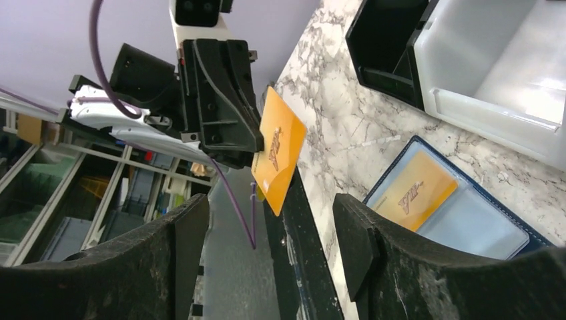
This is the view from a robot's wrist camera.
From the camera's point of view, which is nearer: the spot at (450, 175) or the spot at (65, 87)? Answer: The spot at (450, 175) is closer.
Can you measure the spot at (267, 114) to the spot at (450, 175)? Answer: Roughly 16.3 cm in a straight line.
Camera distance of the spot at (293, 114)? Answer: That's 18.1 cm.
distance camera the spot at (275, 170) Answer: Close to 21.2 cm.
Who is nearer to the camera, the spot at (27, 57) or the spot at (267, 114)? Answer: That's the spot at (267, 114).
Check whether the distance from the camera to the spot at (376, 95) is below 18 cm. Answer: no
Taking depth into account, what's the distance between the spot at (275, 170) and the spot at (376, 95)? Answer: approx 22.9 cm
